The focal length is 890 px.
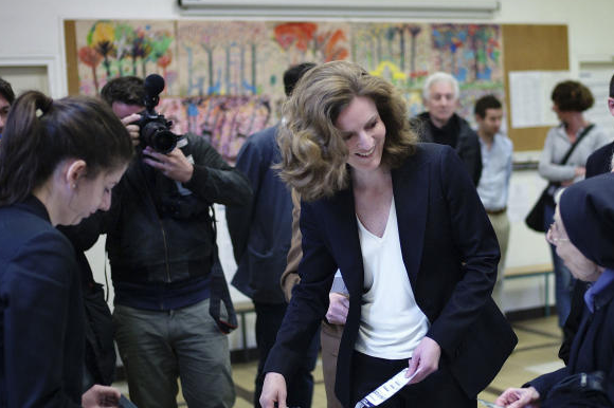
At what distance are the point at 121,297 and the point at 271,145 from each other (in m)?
1.14

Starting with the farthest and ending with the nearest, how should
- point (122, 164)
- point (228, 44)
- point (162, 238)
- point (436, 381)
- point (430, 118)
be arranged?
1. point (228, 44)
2. point (430, 118)
3. point (162, 238)
4. point (436, 381)
5. point (122, 164)

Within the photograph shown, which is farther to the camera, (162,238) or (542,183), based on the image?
(542,183)

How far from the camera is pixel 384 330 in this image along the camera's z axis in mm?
2310

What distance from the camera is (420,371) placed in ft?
6.90

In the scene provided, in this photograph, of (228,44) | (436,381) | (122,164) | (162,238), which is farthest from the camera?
(228,44)

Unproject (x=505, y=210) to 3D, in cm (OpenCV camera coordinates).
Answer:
(144, 5, 641)

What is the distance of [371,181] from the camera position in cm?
238

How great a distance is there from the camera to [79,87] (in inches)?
241

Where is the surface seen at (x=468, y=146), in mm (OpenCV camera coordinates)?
(1019, -365, 5578)

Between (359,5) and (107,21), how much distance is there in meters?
1.87

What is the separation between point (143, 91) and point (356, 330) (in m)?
1.40

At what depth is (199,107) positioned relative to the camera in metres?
6.42

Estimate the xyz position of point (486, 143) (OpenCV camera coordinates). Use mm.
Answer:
(1308, -445, 6436)

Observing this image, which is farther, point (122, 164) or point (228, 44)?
point (228, 44)

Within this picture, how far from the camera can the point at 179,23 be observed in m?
6.33

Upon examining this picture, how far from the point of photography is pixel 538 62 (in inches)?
294

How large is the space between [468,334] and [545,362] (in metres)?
3.86

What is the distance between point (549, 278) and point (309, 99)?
19.0ft

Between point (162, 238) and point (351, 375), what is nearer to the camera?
point (351, 375)

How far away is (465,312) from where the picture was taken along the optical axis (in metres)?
2.20

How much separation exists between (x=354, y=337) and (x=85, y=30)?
437 cm

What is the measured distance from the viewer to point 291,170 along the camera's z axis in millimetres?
2257
